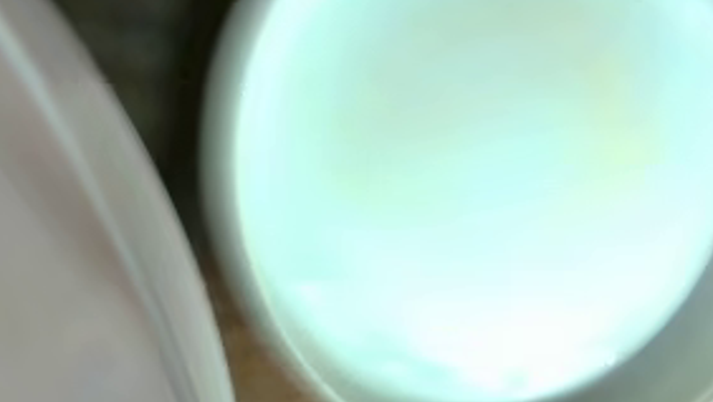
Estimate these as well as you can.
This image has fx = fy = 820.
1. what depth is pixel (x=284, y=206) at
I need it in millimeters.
262 mm
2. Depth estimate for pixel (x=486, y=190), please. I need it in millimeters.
285 mm
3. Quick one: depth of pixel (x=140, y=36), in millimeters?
251 mm
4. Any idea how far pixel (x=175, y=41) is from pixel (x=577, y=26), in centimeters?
13.7 cm
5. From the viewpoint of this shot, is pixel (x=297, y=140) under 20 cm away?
no
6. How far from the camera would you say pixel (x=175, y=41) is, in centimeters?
25.4 cm
